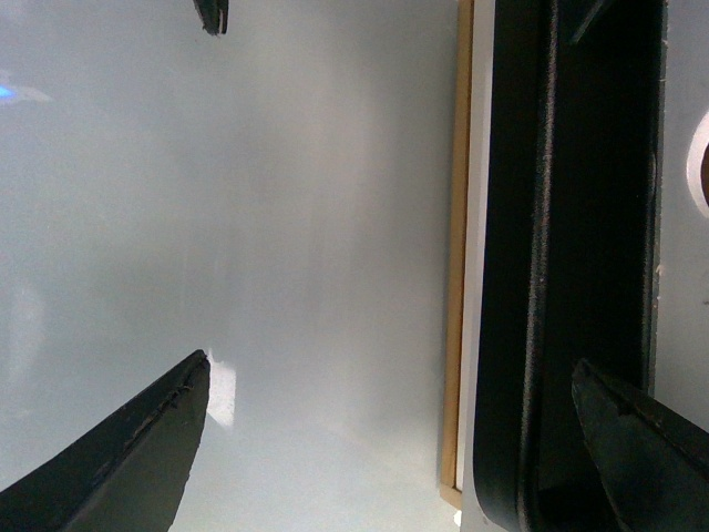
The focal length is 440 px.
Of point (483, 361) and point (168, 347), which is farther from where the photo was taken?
point (168, 347)

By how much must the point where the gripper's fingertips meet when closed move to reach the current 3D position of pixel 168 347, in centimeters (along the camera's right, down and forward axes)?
(-9.4, 1.3, 10.3)

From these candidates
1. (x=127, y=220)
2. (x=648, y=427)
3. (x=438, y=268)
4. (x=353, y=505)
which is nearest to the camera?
(x=648, y=427)

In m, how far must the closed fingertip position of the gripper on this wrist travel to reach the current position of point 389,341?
0.173

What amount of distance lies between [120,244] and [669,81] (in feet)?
0.655

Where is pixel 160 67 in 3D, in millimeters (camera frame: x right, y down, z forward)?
(-88, -93, 198)

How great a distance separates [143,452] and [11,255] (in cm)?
14.4

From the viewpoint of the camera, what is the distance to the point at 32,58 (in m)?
0.174

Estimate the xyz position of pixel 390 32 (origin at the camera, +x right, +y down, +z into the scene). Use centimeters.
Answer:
(2.2, -14.5, 26.7)

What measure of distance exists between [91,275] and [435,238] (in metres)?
0.197

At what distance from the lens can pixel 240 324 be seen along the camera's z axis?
0.725 feet

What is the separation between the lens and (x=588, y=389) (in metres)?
0.094

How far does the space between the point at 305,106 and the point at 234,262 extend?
0.303ft

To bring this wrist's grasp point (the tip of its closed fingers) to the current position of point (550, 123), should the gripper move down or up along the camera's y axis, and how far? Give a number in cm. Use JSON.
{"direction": "up", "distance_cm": 5.3}

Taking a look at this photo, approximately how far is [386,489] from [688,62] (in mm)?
259

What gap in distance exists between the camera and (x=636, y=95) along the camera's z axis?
100 millimetres

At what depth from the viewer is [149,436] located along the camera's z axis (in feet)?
0.243

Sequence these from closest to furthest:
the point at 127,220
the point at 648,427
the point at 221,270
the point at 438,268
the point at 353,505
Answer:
the point at 648,427 → the point at 127,220 → the point at 221,270 → the point at 353,505 → the point at 438,268

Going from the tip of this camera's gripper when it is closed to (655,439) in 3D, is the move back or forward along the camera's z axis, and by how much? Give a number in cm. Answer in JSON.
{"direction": "back", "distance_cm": 2.4}

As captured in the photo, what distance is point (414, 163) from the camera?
0.916 feet

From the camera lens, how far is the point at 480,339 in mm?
99

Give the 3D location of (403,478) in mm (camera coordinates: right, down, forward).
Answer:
(31, 132, 281)

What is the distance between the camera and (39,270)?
17.6 cm

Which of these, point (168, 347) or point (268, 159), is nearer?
point (168, 347)

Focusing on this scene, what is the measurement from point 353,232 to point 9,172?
160mm

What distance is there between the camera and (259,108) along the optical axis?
8.80 inches

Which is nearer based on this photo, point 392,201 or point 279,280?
point 279,280
